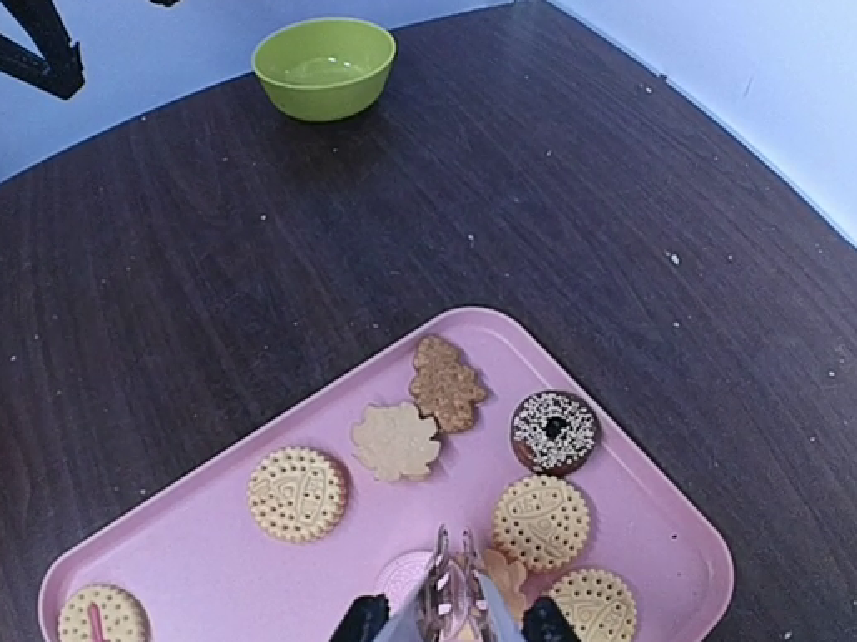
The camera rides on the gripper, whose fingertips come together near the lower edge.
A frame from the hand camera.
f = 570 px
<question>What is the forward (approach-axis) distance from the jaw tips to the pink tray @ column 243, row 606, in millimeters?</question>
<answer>94 mm</answer>
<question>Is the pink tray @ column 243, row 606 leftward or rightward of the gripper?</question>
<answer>Left</answer>
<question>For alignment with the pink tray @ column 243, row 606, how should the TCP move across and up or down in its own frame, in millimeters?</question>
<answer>97 mm to the left, then 130 mm down</answer>
